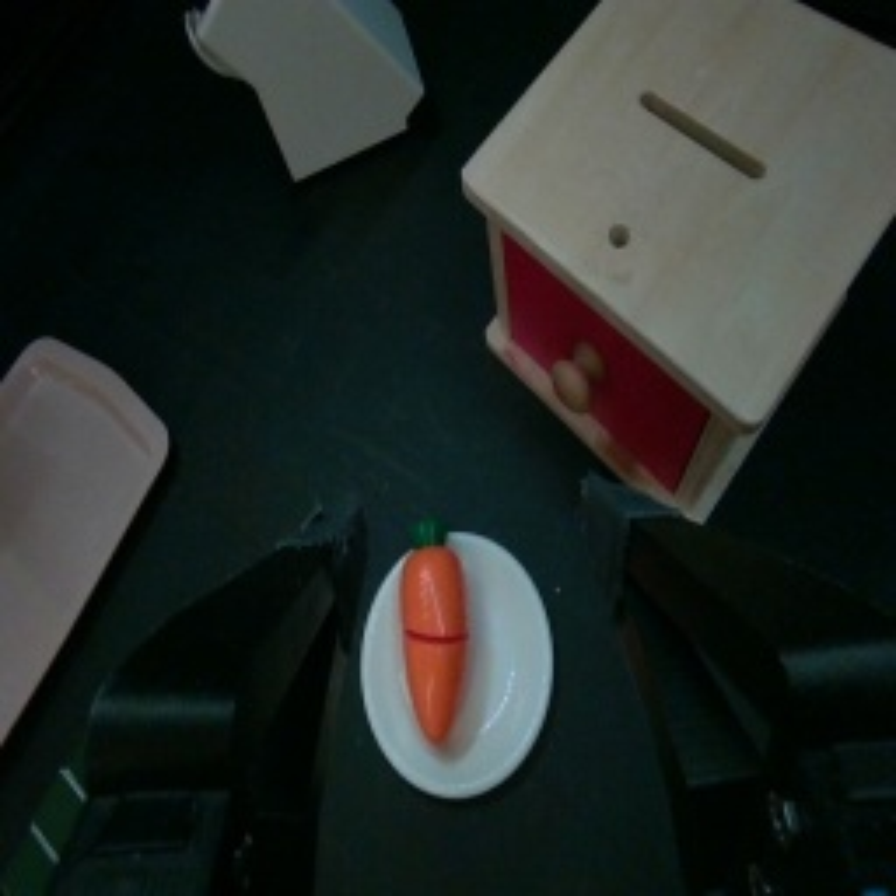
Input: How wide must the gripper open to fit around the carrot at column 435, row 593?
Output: About 0.032 m across.
